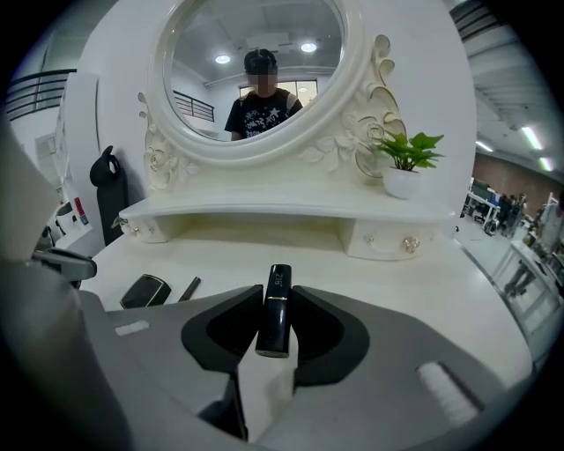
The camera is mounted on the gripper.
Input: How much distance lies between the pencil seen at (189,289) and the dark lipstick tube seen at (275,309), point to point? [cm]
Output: 13.3 cm
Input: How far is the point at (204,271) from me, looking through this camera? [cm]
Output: 18.7 cm
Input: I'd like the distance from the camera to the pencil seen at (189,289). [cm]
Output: 14.9 cm
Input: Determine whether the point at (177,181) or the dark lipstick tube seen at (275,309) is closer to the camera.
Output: The dark lipstick tube seen at (275,309)
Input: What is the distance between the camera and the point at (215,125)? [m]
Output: 3.724 m
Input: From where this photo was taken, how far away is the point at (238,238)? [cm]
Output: 26.7 cm
